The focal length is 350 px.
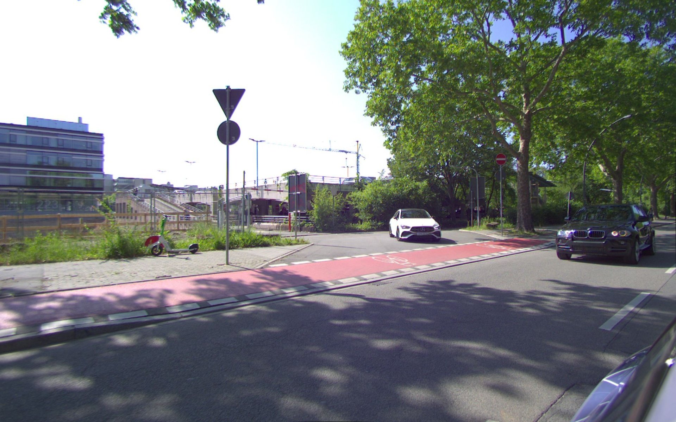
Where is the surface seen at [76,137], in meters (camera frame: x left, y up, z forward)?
(54.07, 14.11, 73.56)

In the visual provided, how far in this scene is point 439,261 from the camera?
10245 millimetres

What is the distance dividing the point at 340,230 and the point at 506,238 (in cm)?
1022

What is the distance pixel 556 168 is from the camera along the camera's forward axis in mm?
41451

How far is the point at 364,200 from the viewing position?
28.1 m

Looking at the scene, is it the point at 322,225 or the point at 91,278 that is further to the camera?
the point at 322,225

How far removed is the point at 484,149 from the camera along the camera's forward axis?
103 ft

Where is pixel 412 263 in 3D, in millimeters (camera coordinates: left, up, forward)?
(-2187, -1506, 9719)

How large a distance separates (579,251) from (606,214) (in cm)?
356

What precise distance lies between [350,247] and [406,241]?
342 centimetres

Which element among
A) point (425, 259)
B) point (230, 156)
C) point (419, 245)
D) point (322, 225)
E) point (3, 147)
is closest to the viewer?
point (230, 156)

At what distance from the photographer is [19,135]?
67966 mm

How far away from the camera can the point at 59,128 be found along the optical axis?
73832mm

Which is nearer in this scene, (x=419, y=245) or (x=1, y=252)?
(x=1, y=252)

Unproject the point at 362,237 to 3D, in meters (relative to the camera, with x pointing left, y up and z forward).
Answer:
(-1.45, -1.49, 17.82)

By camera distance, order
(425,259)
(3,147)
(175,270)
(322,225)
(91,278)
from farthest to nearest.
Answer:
(3,147)
(322,225)
(425,259)
(175,270)
(91,278)

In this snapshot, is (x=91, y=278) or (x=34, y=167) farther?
(x=34, y=167)

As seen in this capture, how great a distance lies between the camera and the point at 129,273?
24.0ft

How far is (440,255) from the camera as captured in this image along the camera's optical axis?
11080 mm

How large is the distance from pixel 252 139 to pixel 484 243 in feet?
77.9

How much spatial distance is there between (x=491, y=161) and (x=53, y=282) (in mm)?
33257

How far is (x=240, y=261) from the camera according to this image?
896 cm

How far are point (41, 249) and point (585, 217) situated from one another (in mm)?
16667
